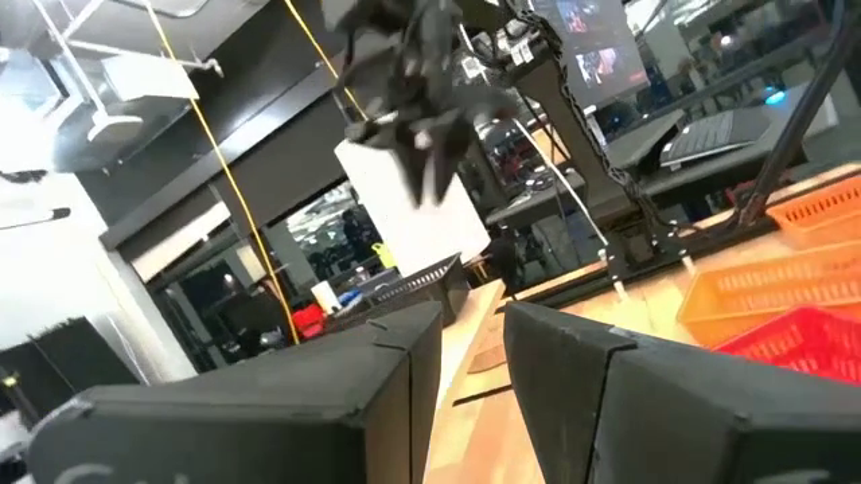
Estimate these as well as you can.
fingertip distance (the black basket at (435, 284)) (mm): 354
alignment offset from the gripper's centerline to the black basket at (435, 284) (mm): 10 to the left, 140 down
